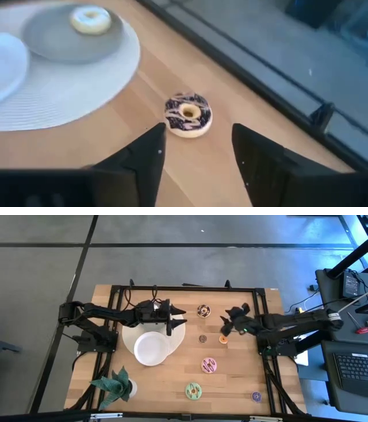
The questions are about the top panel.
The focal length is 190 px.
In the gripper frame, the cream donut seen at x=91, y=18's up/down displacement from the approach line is 85mm up.
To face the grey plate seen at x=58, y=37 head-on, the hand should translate 279mm left and 46mm up.
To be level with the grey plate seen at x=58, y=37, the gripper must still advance 322mm.
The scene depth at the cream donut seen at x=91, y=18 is 405mm.
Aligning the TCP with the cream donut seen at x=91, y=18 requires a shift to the left.
